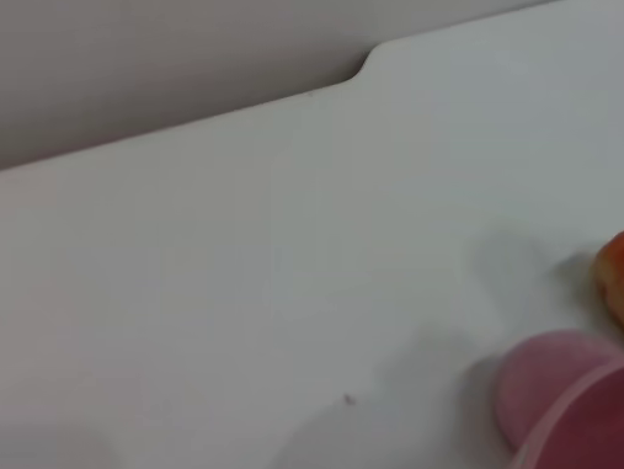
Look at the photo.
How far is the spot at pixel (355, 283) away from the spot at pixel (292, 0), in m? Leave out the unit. 0.160
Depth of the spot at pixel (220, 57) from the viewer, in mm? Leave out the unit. 404
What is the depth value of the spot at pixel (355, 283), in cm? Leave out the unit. 35.7
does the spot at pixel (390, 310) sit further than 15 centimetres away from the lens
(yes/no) Yes
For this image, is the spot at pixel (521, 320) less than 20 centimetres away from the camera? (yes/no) No
